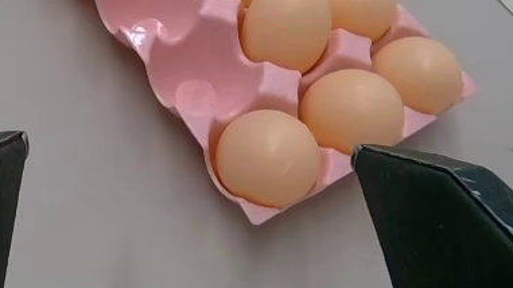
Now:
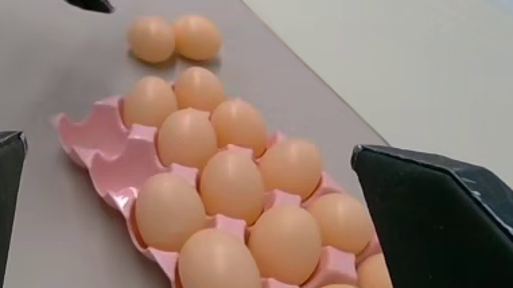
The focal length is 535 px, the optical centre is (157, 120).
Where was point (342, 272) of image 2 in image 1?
[354, 57]
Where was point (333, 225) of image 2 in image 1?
[347, 3]
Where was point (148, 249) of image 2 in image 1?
[122, 31]
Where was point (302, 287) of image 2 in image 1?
[304, 74]
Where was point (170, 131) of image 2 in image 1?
out of view
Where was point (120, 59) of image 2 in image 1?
out of view
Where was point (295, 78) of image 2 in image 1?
out of view
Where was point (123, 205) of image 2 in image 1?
out of view
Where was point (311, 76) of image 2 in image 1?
out of view
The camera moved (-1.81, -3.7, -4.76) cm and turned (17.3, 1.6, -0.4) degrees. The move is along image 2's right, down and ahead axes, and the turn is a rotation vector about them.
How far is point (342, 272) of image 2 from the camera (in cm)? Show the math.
Same point in image 1: (354, 57)
Lens distortion: small
Corrected for the turn = (354, 57) rotated by (-17.3, -1.6, 0.4) degrees = (339, 221)
Parallax in y = 221 − 272 = -51 px
Pixels from centre = 221 − 120 = 101 px
Depth = (focal length × move down − pixels from centre × move ahead) ÷ parallax = (535 × (-3.7) − 101 × (-4.76)) ÷ (-51) = (-1979.5 − (-480.76)) ÷ (-51) = -1498.74 ÷ (-51) = 29.4 cm
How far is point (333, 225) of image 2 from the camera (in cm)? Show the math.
Same point in image 1: (347, 3)
Lens distortion: small
Corrected for the turn = (347, 3) rotated by (-17.3, -1.6, 0.4) degrees = (327, 168)
Parallax in y = 168 − 225 = -57 px
Pixels from centre = 168 − 120 = 48 px
Depth = (focal length × move down − pixels from centre × move ahead) ÷ parallax = (535 × (-3.7) − 48 × (-4.76)) ÷ (-57) = (-1979.5 − (-228.48)) ÷ (-57) = -1751.02 ÷ (-57) = 30.7 cm
